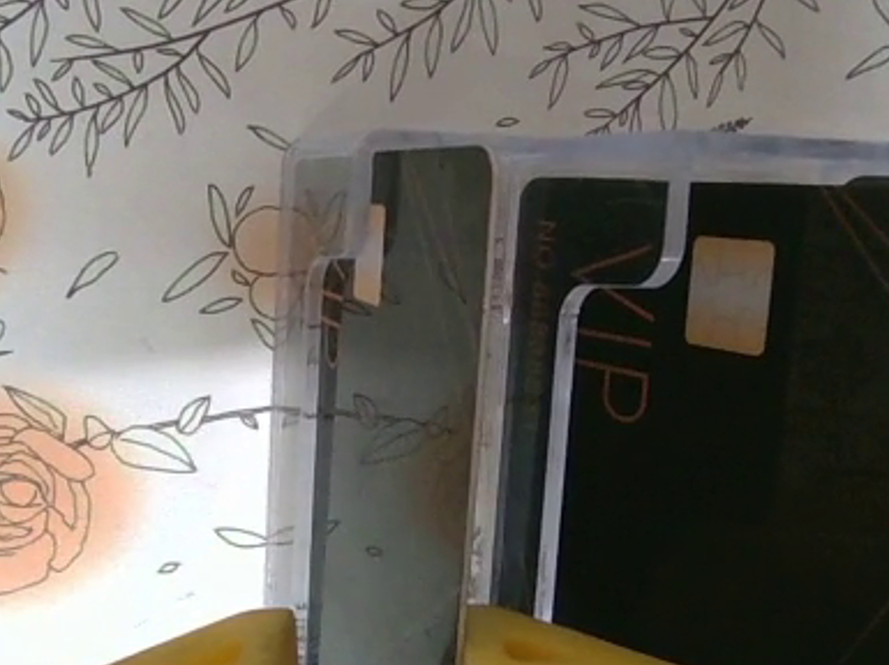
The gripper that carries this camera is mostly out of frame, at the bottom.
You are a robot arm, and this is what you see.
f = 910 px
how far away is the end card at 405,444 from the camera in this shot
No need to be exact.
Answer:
10cm
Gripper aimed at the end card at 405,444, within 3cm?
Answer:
yes
